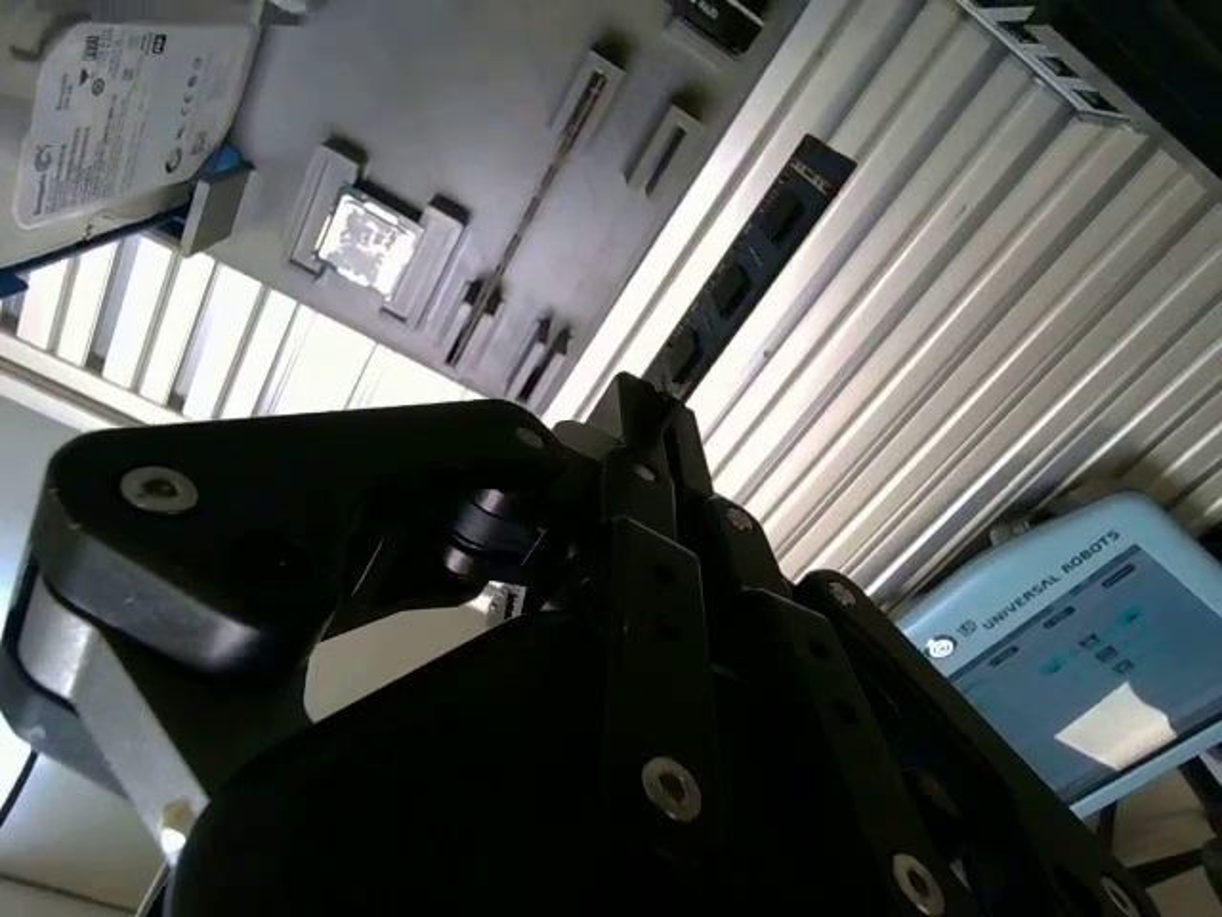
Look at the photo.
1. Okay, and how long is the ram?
About 5.4 cm.
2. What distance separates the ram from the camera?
About 14.3 cm.
